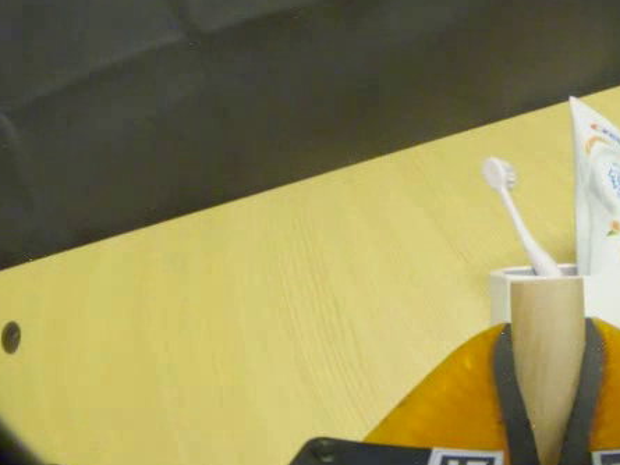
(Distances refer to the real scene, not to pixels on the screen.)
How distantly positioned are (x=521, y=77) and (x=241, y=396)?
1.785ft

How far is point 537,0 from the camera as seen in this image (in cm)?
44.8

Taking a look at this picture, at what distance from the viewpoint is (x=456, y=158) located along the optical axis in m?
0.46

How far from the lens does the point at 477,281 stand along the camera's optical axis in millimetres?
324

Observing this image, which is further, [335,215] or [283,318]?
[335,215]

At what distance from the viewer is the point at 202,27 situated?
47.4 cm

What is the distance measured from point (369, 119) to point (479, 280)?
0.31m

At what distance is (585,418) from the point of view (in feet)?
0.26

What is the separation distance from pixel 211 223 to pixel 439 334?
0.31 m

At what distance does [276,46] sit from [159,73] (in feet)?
0.52

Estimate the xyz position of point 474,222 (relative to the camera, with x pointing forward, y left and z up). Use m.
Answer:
(0.375, -0.145, 0.009)

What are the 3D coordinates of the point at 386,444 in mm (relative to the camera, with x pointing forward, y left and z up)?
(87, -10, -52)

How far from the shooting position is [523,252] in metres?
0.33

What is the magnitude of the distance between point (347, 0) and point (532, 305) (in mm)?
475

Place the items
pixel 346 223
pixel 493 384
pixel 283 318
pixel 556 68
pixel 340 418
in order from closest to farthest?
pixel 493 384
pixel 340 418
pixel 283 318
pixel 346 223
pixel 556 68

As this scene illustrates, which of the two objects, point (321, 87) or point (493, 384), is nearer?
point (493, 384)

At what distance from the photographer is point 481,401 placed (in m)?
0.10

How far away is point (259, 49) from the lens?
49.2 cm

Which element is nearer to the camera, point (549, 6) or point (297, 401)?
point (297, 401)

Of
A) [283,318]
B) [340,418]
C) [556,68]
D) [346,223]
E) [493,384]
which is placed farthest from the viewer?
[556,68]

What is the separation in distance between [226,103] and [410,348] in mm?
388

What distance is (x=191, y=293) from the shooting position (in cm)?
43.2

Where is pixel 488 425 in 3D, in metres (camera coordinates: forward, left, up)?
(0.087, -0.033, -0.050)
